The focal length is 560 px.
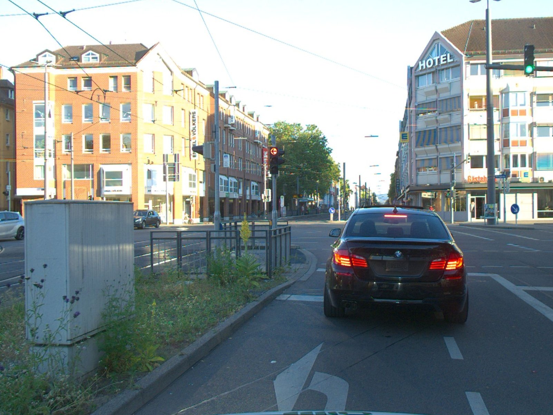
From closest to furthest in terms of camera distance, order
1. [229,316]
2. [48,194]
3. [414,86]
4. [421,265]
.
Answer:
[421,265] < [229,316] < [48,194] < [414,86]

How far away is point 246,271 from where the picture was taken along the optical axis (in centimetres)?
1014

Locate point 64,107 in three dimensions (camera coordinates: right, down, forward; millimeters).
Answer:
(-24103, -10803, 64367)

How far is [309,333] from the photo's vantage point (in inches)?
260

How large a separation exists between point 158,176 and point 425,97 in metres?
31.2

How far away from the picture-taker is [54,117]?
64.2m

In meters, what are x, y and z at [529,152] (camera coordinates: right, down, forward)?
(26.15, -5.41, 56.72)

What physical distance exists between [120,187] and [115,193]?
0.75m

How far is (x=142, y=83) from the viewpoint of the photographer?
2499 inches

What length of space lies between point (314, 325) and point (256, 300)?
1557 millimetres

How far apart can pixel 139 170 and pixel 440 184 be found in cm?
3336

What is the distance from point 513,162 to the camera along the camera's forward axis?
57359 millimetres

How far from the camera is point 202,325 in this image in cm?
659

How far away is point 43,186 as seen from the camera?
63.3 meters

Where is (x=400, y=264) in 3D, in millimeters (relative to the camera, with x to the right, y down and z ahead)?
(1472, 647, 6565)

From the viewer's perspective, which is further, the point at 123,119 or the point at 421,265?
the point at 123,119

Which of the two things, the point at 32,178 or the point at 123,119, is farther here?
the point at 123,119

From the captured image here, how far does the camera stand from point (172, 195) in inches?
2583

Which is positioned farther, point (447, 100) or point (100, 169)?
point (100, 169)

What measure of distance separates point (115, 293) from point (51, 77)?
2546 inches

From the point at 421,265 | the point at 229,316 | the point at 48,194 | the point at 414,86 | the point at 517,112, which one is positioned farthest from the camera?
the point at 414,86

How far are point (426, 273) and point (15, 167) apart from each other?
64743 millimetres

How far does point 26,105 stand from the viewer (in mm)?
63634
